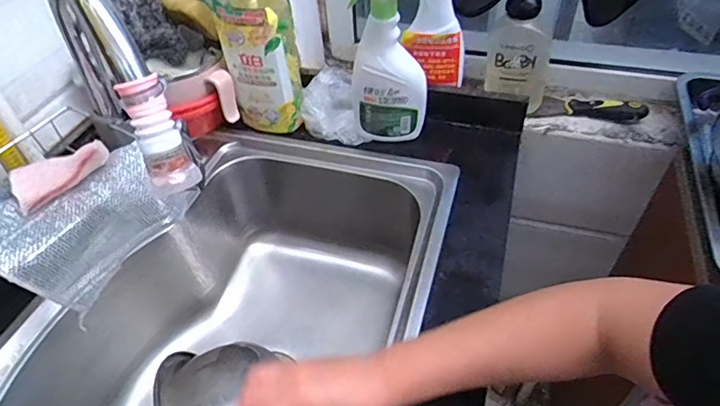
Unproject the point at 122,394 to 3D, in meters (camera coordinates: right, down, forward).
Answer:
(-0.312, 0.250, 0.643)

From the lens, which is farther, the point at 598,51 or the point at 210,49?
the point at 598,51

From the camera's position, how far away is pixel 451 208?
61.9 cm

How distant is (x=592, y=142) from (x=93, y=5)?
2.116 feet

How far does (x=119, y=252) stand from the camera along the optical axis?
484 mm

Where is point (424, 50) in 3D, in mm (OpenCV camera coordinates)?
(92, -219, 704)

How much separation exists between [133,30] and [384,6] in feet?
1.188

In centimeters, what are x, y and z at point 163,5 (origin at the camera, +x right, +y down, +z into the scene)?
(-27.7, -27.9, 69.3)

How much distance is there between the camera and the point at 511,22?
2.171 ft

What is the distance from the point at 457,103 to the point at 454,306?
0.315 m

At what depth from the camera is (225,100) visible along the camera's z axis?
693mm

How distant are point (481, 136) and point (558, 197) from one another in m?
0.179

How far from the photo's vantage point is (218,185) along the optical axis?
70.5 cm

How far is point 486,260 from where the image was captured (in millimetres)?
567

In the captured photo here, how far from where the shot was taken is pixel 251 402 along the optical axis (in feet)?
1.312

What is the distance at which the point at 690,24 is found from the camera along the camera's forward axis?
94.6 centimetres

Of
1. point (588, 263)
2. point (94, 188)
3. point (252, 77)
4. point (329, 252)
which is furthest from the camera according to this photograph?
point (588, 263)

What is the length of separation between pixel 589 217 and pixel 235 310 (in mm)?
589

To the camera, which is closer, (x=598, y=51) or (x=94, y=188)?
(x=94, y=188)

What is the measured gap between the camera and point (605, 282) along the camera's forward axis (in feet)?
1.317

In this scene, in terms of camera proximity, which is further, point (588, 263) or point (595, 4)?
point (588, 263)

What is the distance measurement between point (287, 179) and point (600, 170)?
1.516 ft

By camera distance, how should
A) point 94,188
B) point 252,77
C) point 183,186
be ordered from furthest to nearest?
point 252,77
point 94,188
point 183,186
